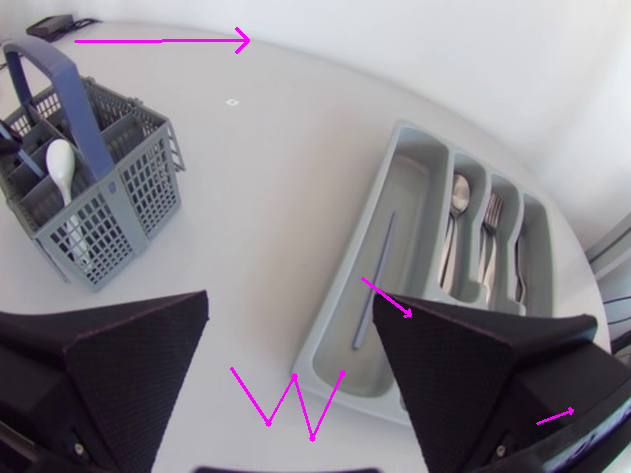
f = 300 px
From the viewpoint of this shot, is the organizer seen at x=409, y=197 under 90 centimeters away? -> Yes
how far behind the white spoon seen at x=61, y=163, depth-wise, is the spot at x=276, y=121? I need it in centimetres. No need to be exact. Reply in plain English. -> Approximately 25 centimeters.
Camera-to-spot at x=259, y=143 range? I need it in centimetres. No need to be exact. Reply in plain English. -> I'd say 39 centimeters.
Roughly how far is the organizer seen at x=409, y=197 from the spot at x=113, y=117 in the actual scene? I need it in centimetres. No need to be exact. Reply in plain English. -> The distance is about 37 centimeters.
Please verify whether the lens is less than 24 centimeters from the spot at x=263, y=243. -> No
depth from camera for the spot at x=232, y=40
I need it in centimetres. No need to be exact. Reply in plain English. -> Around 57 centimeters.
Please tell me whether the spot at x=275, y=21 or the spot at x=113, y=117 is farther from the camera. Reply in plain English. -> The spot at x=275, y=21, it's more distant.
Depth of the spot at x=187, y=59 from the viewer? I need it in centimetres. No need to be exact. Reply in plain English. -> Maybe 49 centimeters.
